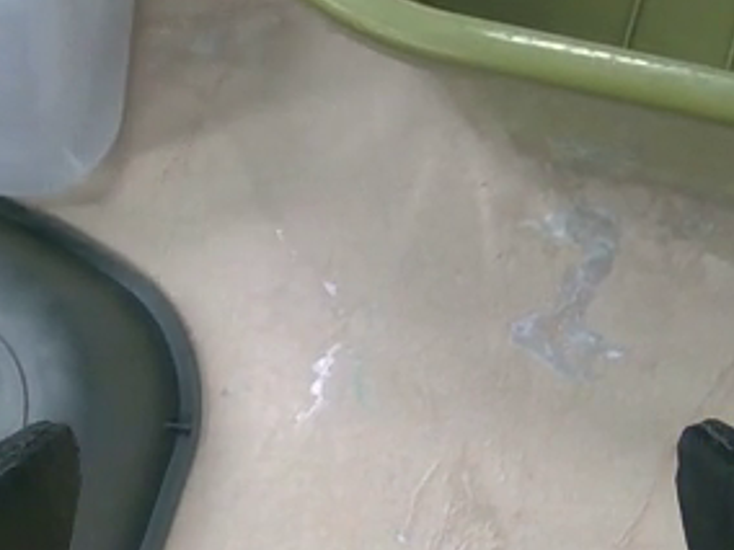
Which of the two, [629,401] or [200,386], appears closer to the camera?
[629,401]

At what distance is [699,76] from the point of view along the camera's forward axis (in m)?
0.178

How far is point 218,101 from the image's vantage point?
37.7cm

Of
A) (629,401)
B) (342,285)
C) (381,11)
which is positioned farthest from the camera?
(342,285)

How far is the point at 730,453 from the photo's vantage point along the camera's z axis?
0.128m

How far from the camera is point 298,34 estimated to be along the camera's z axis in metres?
0.372

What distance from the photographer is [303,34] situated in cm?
37.2

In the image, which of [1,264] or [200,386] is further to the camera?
[200,386]

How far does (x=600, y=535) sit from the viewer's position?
329 mm

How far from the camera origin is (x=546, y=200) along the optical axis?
0.345 meters

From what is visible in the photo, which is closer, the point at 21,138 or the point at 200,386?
the point at 21,138

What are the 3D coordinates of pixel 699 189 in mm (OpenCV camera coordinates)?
(109, -28, 334)

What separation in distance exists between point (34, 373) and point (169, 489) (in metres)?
0.074

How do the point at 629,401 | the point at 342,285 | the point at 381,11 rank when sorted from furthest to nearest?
the point at 342,285, the point at 629,401, the point at 381,11

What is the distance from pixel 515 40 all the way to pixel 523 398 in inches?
6.98

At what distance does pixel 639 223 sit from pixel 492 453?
91 millimetres

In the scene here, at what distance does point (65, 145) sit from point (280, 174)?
0.074 m

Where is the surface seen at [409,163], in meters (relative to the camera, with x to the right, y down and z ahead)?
(0.015, -0.038, 0.358)

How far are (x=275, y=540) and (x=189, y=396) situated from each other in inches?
2.37

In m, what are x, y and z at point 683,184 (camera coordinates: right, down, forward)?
(0.105, -0.030, 0.336)

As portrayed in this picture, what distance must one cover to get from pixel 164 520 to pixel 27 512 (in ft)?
0.793

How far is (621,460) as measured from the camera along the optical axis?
33.0 cm

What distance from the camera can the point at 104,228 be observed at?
1.252 ft
